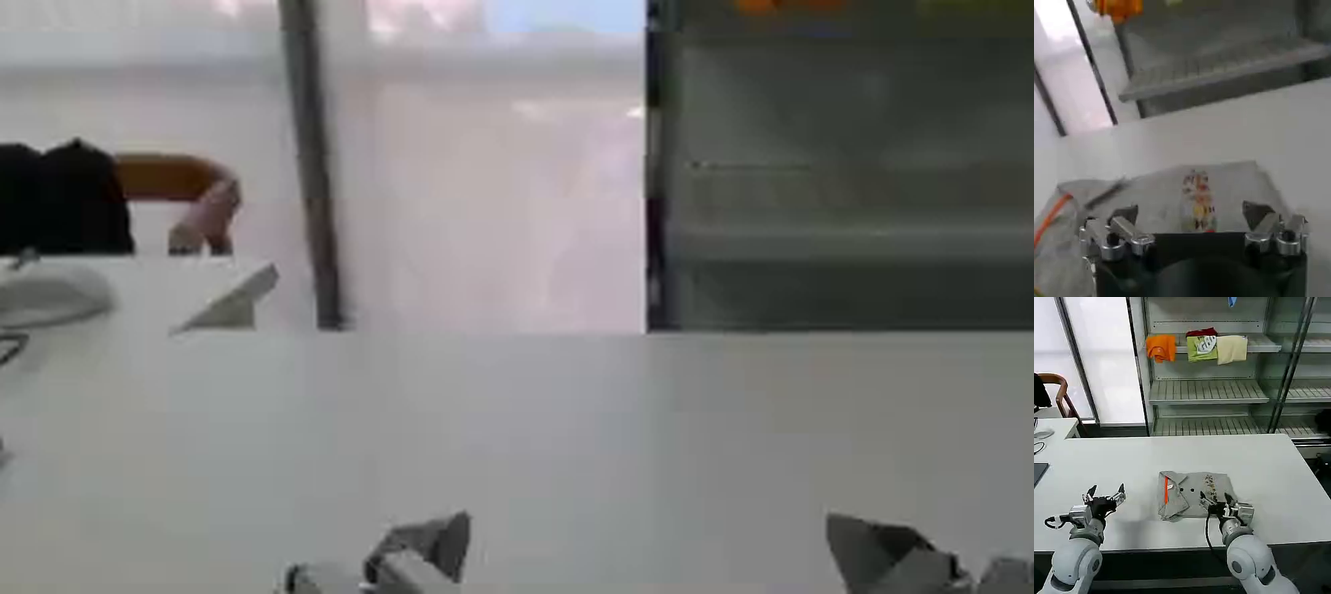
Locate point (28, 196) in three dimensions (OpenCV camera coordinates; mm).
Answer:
(-862, -177, 1648)

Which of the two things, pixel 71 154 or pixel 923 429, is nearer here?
pixel 923 429

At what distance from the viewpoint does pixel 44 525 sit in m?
0.429

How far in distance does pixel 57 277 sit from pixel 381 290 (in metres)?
1.173

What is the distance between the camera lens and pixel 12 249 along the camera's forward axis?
1639 mm

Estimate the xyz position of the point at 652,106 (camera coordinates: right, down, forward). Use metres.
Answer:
(0.155, -0.217, 0.998)

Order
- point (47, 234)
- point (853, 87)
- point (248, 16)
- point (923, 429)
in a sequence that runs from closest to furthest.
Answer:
point (923, 429)
point (853, 87)
point (47, 234)
point (248, 16)

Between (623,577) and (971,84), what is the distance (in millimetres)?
1318

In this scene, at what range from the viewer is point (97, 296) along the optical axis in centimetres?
74.4

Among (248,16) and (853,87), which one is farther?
(248,16)

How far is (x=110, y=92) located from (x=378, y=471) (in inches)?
68.19

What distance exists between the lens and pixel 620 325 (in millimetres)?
1825

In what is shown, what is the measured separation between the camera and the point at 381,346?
2.059 feet

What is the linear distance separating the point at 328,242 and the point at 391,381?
1.376 meters

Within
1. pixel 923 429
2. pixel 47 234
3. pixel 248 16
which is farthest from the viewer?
pixel 248 16

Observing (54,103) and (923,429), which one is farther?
(54,103)

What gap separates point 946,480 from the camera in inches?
16.12

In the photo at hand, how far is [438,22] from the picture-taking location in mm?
1732

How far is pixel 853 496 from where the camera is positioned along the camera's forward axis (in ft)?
1.321

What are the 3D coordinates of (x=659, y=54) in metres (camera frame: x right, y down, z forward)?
(0.161, -0.270, 0.980)

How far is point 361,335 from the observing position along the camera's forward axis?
2.123ft

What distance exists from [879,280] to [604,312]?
0.573 meters

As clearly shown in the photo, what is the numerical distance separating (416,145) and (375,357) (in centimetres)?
125.7
